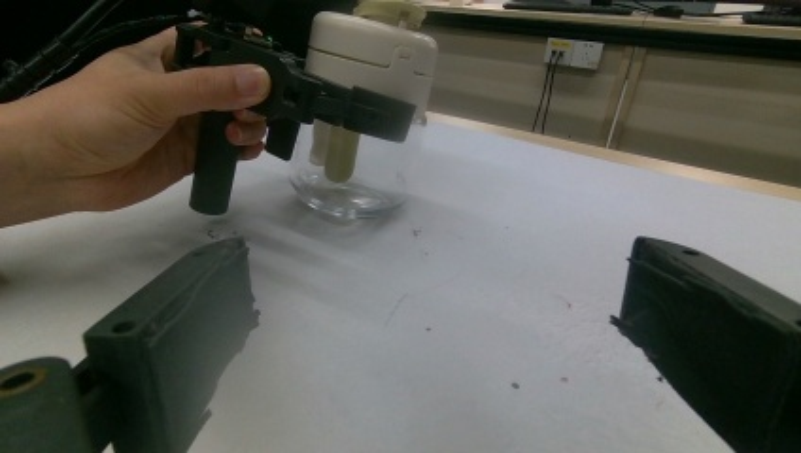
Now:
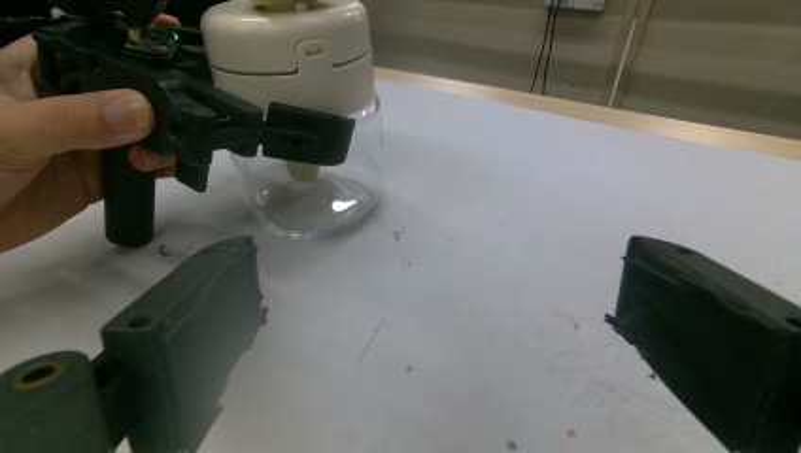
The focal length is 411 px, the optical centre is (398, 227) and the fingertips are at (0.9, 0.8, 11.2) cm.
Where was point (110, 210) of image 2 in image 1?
[197, 183]
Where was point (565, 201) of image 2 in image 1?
[563, 214]
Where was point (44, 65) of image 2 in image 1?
[179, 51]
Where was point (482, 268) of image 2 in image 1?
[489, 261]
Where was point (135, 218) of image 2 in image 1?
[218, 187]
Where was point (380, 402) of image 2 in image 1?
[405, 352]
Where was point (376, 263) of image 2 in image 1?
[398, 252]
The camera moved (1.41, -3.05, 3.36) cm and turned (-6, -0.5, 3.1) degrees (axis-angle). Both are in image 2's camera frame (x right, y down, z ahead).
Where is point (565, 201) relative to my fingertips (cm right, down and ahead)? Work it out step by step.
Match in image 1: (563, 214)
Lens distortion: small
Corrected for the turn = (563, 214) rotated by (6, 0.5, -3.1) degrees = (567, 161)
Disparity in y = 161 - 201 = -40 px
Pixels from centre = 161 - 227 = -66 px
Depth = (focal length · move down - pixels from centre · move ahead) / disparity = (411 · (-3.05) - (-66) · 3.36) / (-40) = (-1253.55 - (-221.76)) / (-40) = -1031.79 / (-40) = 25.8 cm
Right of the camera = (x - centre x) · depth / focal length = (565 - 398) · 25.8 / 411 = 10.5 cm
Down from the camera = (y - centre y) · depth / focal length = (201 - 227) · 25.8 / 411 = -1.6 cm
From the fingertips = (right, down, depth) - fingertips = (10.5, -1.6, 25.8) - (0.9, 0.8, 11.2) = (9.6, -2.4, 14.6) cm
Between the fingers? no
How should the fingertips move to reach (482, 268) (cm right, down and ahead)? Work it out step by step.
Match in image 1: (489, 261)
Lens distortion: small
Corrected for the turn = (489, 261) rotated by (6, 0.5, -3.1) degrees = (493, 213)
Disparity in y = 213 - 268 = -55 px
Pixels from centre = 213 - 227 = -14 px
Depth = (focal length · move down - pixels from centre · move ahead) / disparity = (411 · (-3.05) - (-14) · 3.36) / (-55) = (-1253.55 - (-47.04)) / (-55) = -1206.51 / (-55) = 21.9 cm
Right of the camera = (x - centre x) · depth / focal length = (482 - 398) · 21.9 / 411 = 4.5 cm
Down from the camera = (y - centre y) · depth / focal length = (268 - 227) · 21.9 / 411 = 2.2 cm
From the fingertips = (right, down, depth) - fingertips = (4.5, 2.2, 21.9) - (0.9, 0.8, 11.2) = (3.6, 1.4, 10.7) cm
Between the fingers? no
